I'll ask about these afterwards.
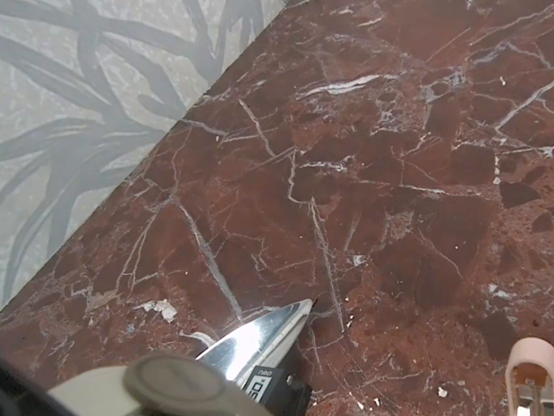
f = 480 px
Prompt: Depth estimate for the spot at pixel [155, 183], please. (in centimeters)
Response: Roughly 59.7 cm.

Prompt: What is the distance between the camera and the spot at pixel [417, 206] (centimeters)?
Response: 36.9 cm.

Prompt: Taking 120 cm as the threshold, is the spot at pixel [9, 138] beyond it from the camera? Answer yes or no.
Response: No.

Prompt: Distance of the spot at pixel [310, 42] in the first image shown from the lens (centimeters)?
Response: Its depth is about 63.0 cm.

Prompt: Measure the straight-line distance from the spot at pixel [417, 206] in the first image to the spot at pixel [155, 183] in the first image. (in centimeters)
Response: About 33.4 cm, straight-line.

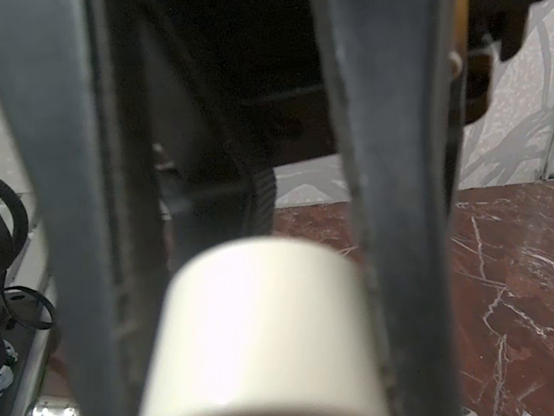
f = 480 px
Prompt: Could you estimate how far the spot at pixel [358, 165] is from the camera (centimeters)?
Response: Maybe 4.4 cm.

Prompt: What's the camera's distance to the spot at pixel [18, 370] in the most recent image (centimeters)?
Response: 40.1 cm.

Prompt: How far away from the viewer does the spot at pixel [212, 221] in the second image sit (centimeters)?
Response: Maybe 9.2 cm.

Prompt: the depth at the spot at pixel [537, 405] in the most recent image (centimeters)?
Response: Close to 33.7 cm.

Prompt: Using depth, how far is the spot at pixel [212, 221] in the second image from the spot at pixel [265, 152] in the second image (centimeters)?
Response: Roughly 2.3 cm.

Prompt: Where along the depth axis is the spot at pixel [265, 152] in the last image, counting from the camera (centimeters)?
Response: 10.9 cm, roughly.

